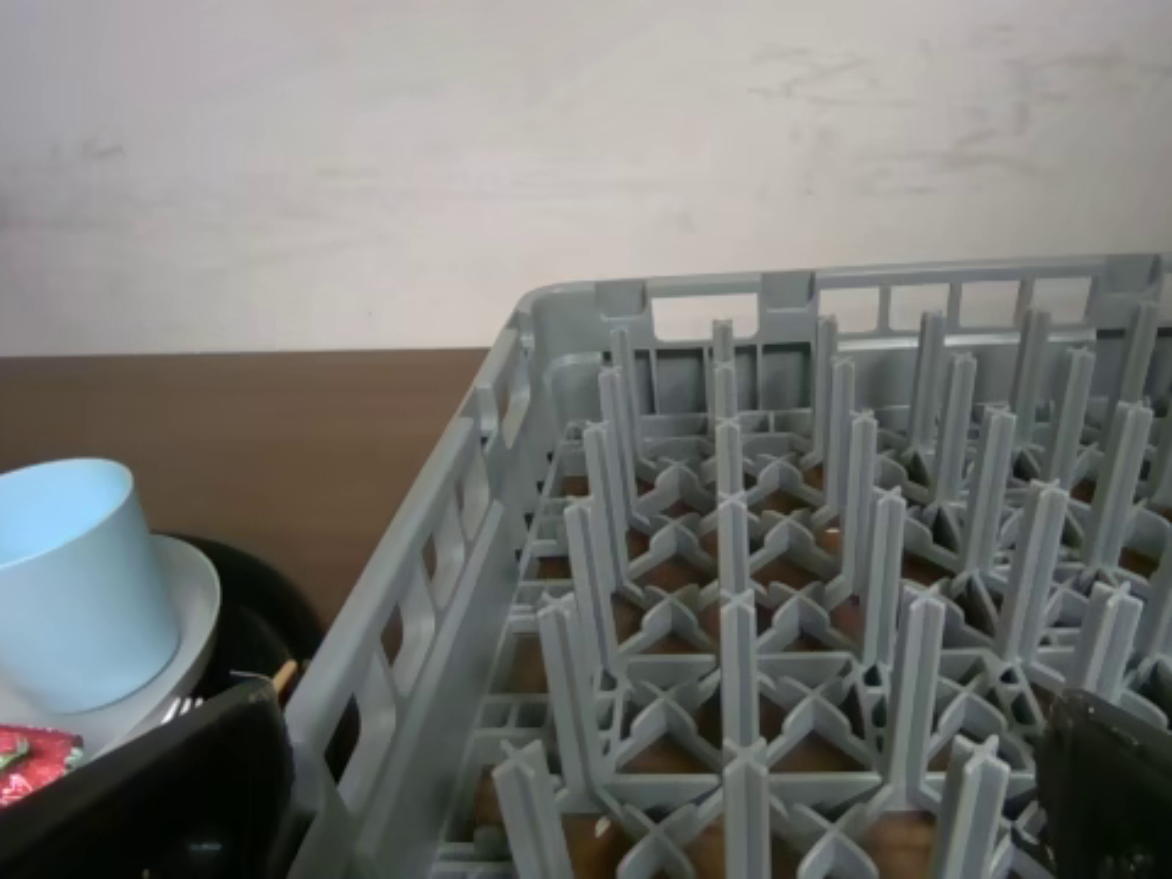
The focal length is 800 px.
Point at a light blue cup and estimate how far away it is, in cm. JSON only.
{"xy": [64, 570], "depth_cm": 28.6}
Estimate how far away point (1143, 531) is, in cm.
35.8
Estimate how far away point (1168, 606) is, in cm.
29.3
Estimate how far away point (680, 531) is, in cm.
37.9
